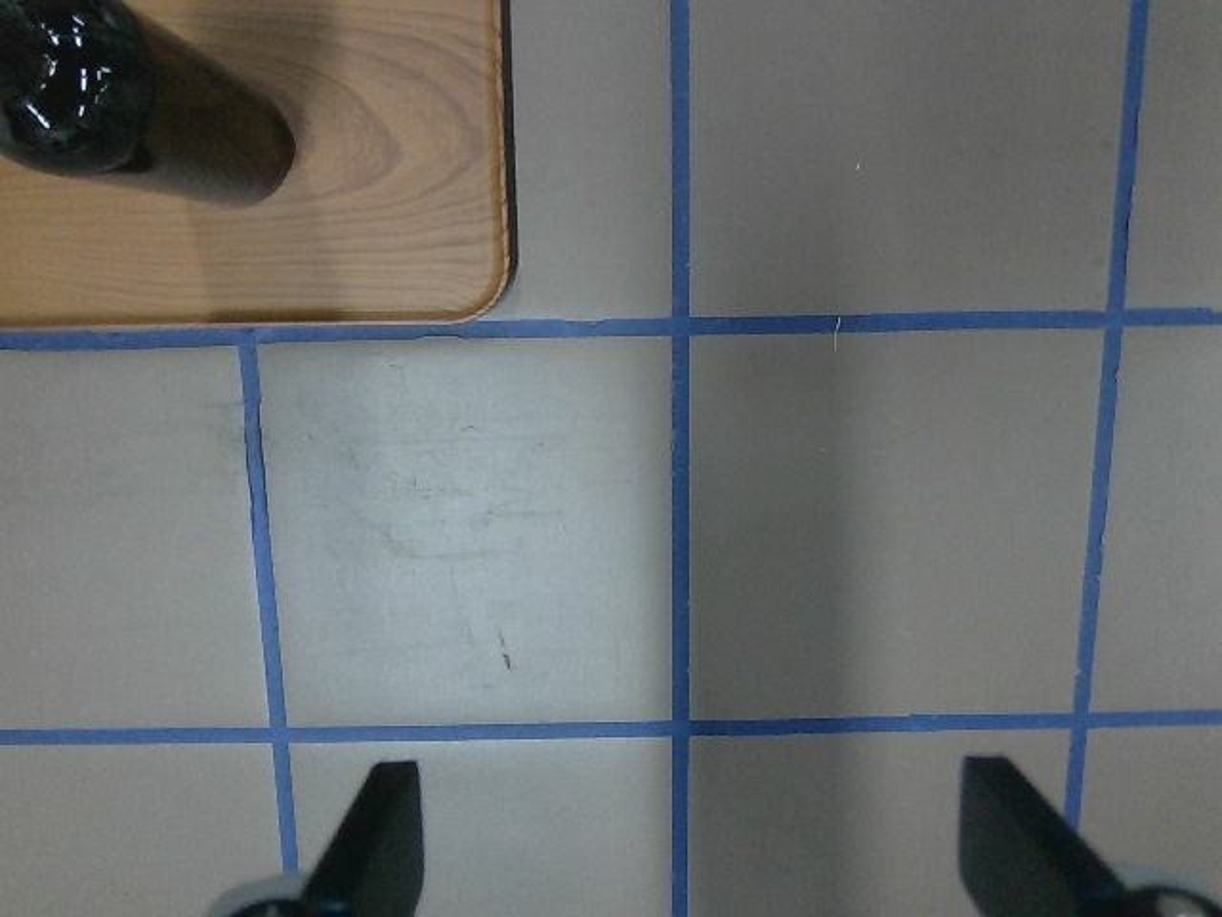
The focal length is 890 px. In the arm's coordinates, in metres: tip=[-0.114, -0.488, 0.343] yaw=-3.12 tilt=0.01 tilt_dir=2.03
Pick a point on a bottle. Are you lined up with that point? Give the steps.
Bottle: pixel (107, 96)
Where the gripper would land: (639, 486)
Gap right in the picture: about -0.187 m
Gap up in the picture: about 0.171 m
Picture right, in the arm's axes = (cos(yaw), sin(yaw)) = (cos(-3.12), sin(-3.12)) = (-1.000, -0.022)
Picture up, in the arm's axes = (-sin(yaw), cos(yaw)) = (0.022, -1.000)
Move = gap right * picture right + gap up * picture up = -0.187 * (-1.000, -0.022) + 0.171 * (0.022, -1.000) = (0.191, -0.167) m
Goal = tip + move = (-0.114, -0.488) + (0.191, -0.167) = (0.077, -0.655) m
Length of the move = sqrt(0.191^2 + (-0.167)^2) = 0.254 m
Lined up (within 0.02 m)? 0.254 >= 0.02, so no
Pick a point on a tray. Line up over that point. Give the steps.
Tray: pixel (388, 224)
Where the gripper would land: (639, 486)
Gap right in the picture: about -0.132 m
Gap up in the picture: about 0.148 m
Picture right, in the arm's axes = (cos(yaw), sin(yaw)) = (cos(-3.12), sin(-3.12)) = (-1.000, -0.022)
Picture up, in the arm's axes = (-sin(yaw), cos(yaw)) = (0.022, -1.000)
Move = gap right * picture right + gap up * picture up = -0.132 * (-1.000, -0.022) + 0.148 * (0.022, -1.000) = (0.135, -0.145) m
Goal = tip + move = (-0.114, -0.488) + (0.135, -0.145) = (0.021, -0.633) m
Length of the move = sqrt(0.135^2 + (-0.145)^2) = 0.198 m
Lined up before the move (within 0.02 m)? 0.198 >= 0.02, so no
